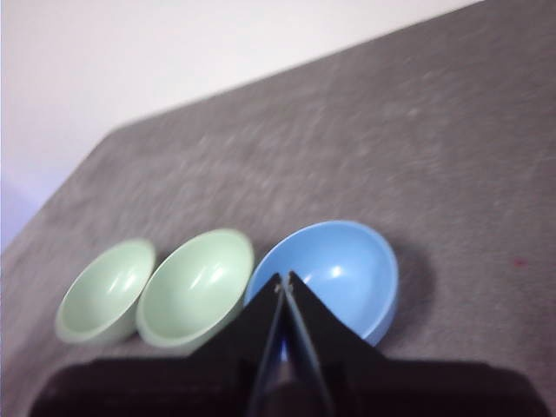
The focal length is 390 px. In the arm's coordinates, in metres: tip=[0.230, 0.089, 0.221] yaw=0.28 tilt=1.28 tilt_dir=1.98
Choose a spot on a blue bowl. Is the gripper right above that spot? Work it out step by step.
Blue bowl: at (342, 268)
Spot straight below the gripper: below the image
Offset right in the image ~ -0.018 m
Offset up in the image ~ 0.166 m
Image right, in the arm's axes = (cos(yaw), sin(yaw)) = (cos(0.28), sin(0.28)) = (0.961, 0.276)
Image up, in the arm's axes = (-sin(yaw), cos(yaw)) = (-0.276, 0.961)
Move = offset right * image right + offset up * image up = -0.018 * (0.961, 0.276) + 0.166 * (-0.276, 0.961) = (-0.063, 0.155) m
New position = tip + move = (0.230, 0.089) + (-0.063, 0.155) = (0.167, 0.244) m
Length of the move = sqrt((-0.063)**2 + 0.155**2) = 0.167 m
Lined up (within 0.02 m)? 0.167 >= 0.02, so no
